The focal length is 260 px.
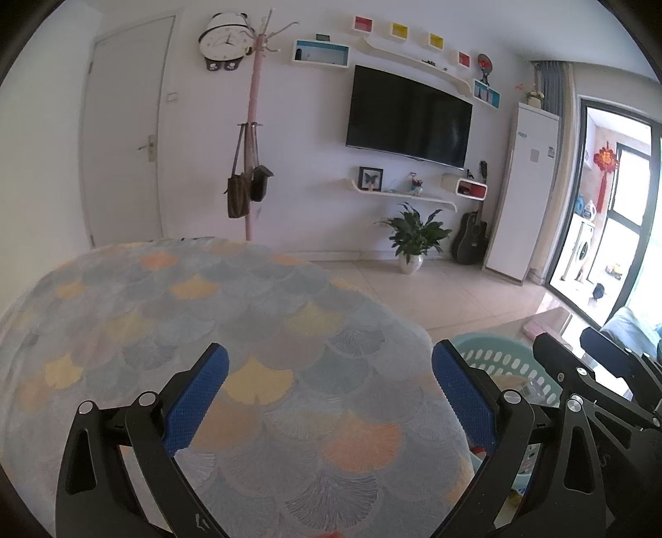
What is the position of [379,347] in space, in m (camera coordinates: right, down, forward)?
(0.044, 0.067, 0.224)

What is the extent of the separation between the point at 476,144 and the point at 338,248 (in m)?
1.534

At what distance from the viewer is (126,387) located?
0.439ft

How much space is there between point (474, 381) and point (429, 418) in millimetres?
116

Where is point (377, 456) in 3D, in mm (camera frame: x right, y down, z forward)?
(30, 115, 130)

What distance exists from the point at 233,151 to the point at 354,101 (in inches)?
33.65

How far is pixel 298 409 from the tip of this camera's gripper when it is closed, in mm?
68

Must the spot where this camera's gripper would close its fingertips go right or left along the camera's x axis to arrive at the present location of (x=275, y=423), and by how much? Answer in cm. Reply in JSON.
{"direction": "left", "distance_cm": 3.6}

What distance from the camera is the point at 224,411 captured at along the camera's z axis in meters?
0.144

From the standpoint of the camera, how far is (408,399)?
174mm

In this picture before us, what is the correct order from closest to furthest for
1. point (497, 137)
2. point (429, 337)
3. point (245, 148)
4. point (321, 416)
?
point (321, 416) < point (429, 337) < point (245, 148) < point (497, 137)

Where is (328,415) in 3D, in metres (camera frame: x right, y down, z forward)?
(-0.001, 0.097, 0.156)

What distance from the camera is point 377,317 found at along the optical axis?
0.869 feet

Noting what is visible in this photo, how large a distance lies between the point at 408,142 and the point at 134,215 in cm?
207.2

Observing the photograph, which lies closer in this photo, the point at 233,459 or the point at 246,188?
the point at 233,459

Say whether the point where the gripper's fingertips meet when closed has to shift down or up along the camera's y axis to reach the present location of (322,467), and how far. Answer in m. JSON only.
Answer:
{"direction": "down", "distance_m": 0.081}

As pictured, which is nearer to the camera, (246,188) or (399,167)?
(246,188)

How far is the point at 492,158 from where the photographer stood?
72.45 inches

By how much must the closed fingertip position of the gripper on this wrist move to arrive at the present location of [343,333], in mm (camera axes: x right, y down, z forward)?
(12, 21, 105)

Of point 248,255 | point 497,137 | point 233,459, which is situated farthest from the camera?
point 497,137

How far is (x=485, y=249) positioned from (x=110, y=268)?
263.8 cm

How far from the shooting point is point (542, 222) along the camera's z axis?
167.4 cm

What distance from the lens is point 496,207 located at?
6.799 ft

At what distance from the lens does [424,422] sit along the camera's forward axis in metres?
0.154

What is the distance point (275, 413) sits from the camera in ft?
0.497

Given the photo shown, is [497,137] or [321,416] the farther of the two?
[497,137]

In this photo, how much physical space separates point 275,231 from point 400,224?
89.1cm
